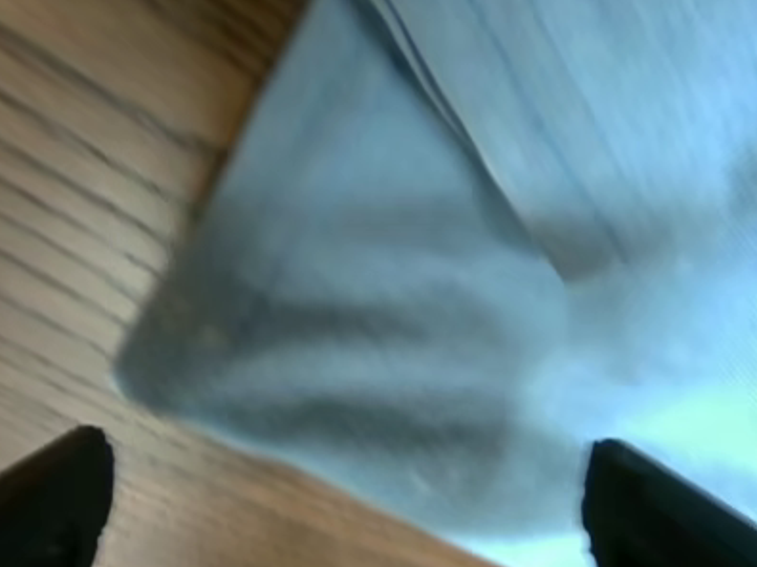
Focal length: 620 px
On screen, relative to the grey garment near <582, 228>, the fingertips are lower.
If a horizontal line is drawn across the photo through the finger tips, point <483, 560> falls below it.
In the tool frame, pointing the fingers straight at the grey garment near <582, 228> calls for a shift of 4.0 cm to the right and 2.7 cm up.
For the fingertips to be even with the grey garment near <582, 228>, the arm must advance 2.7 cm.
